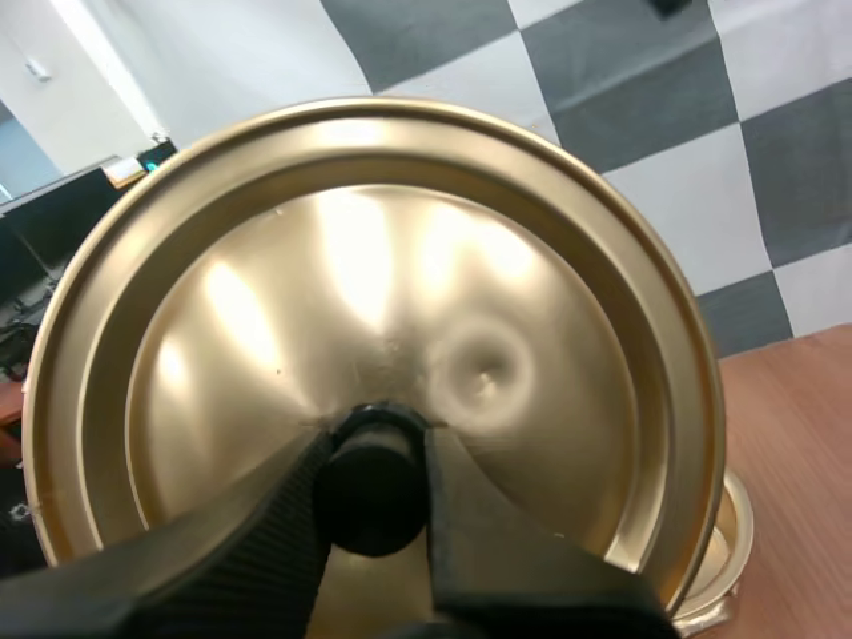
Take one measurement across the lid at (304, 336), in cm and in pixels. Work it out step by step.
True size ≈ 18.3 cm
Endpoints: (46, 317), (715, 367)
Size in pixels = √((715 - 46)² + (367 - 317)²) = 671 px
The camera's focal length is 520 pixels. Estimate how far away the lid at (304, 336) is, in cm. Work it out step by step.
Depth = focal length × true size / size in pixels = 520 × 18.3 / 671 = 14.2 cm
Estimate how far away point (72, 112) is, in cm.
301.7
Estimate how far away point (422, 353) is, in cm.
14.7
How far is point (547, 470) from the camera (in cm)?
14.7
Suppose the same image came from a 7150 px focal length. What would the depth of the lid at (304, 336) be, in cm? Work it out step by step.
Depth = focal length × true size / size in pixels = 7150 × 18.3 / 671 = 195.0 cm
